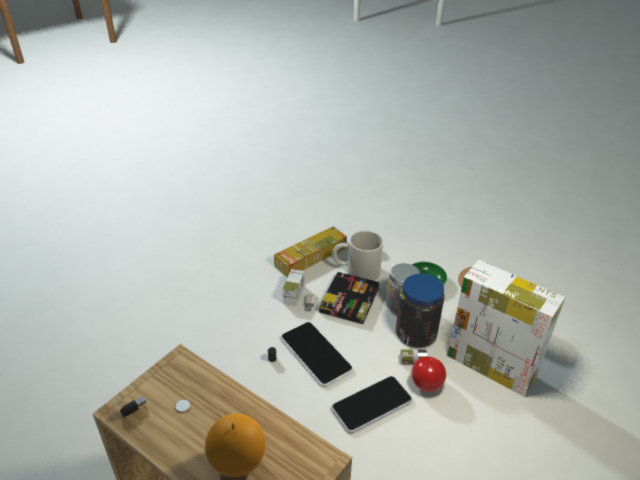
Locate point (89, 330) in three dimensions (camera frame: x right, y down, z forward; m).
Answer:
(-0.477, 0.187, 1.247)

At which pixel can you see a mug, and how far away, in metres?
[362,259], 1.331 metres

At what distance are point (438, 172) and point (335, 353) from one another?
0.766 m

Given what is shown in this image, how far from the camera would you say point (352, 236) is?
4.463ft

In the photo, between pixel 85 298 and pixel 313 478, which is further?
pixel 85 298

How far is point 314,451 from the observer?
0.757 m

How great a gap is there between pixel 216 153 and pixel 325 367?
0.892 m

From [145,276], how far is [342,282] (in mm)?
452

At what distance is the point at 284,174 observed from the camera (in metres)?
1.735

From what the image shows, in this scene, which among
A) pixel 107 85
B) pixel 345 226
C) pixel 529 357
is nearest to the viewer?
pixel 529 357

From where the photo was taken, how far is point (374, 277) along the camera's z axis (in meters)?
1.371

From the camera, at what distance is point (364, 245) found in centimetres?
139.8

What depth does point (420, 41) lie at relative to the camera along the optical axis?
259.6 cm

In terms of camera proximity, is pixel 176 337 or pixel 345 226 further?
pixel 345 226

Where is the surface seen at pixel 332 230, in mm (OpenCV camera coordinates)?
(30, -23, 1464)

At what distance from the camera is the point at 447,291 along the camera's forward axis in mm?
1354

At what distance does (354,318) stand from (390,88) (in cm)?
120.2

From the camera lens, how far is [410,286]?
117.0 cm
